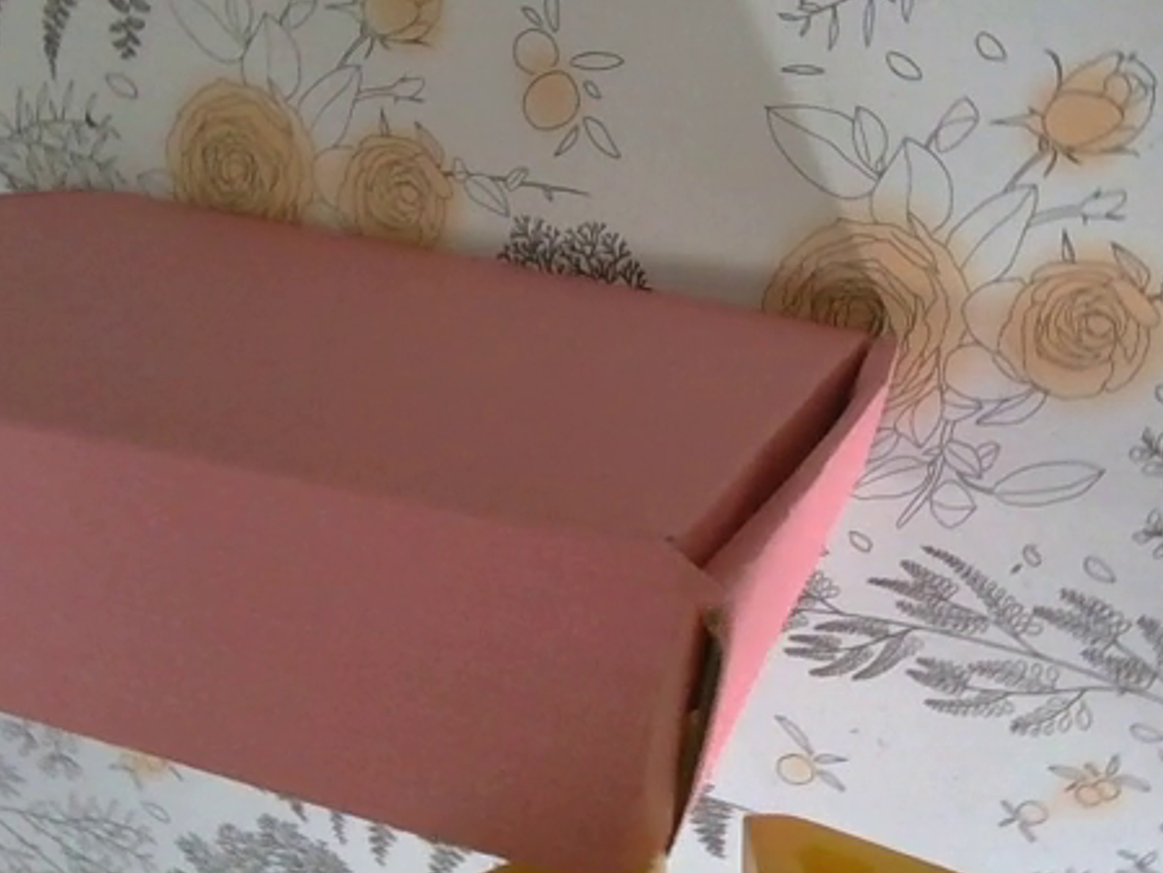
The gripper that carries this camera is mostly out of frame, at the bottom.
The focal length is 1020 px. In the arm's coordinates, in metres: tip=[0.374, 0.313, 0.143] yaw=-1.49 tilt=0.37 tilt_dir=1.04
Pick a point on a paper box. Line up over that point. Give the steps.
Paper box: pixel (363, 527)
Going straight down, the gripper lands at: (879, 515)
Error right in the picture ≈ -0.025 m
Error up in the picture ≈ 0.033 m
Picture right, in the arm's axes = (cos(yaw), sin(yaw)) = (cos(-1.49), sin(-1.49)) = (0.081, -0.997)
Picture up, in the arm's axes = (-sin(yaw), cos(yaw)) = (0.997, 0.081)
Move = error right * picture right + error up * picture up = -0.025 * (0.081, -0.997) + 0.033 * (0.997, 0.081) = (0.031, 0.028) m
Target = tip + move = (0.374, 0.313) + (0.031, 0.028) = (0.405, 0.341) m
Length of the move = sqrt(0.031^2 + 0.028^2) = 0.042 m
Lined up to begin with (within 0.02 m)? 0.042 >= 0.02, so no
